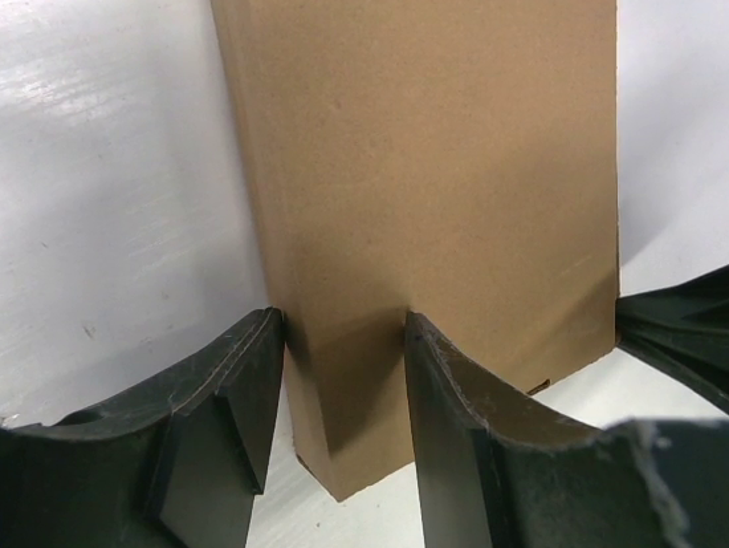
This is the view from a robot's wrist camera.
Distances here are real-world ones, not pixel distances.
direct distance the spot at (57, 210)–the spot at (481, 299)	5 in
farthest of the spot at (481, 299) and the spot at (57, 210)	the spot at (481, 299)
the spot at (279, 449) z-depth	7 in
